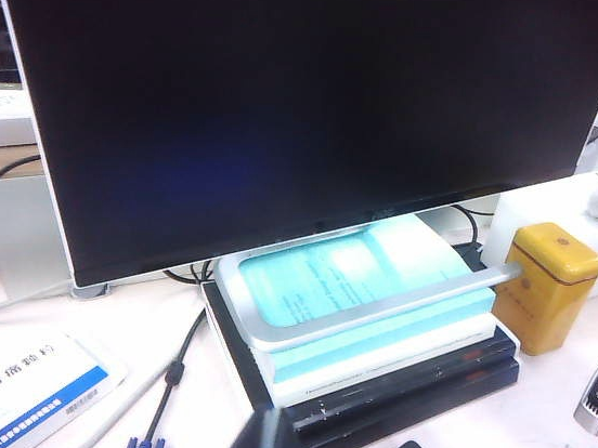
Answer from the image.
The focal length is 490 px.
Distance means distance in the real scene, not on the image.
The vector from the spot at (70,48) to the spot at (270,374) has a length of 299 mm.
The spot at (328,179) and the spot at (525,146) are 228 mm apart.
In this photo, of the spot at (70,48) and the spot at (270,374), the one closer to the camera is the spot at (70,48).
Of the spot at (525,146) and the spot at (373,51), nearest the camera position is the spot at (373,51).
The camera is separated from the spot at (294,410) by 442 mm.
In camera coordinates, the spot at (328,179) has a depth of 407 mm.
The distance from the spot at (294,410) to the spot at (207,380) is 121 mm.
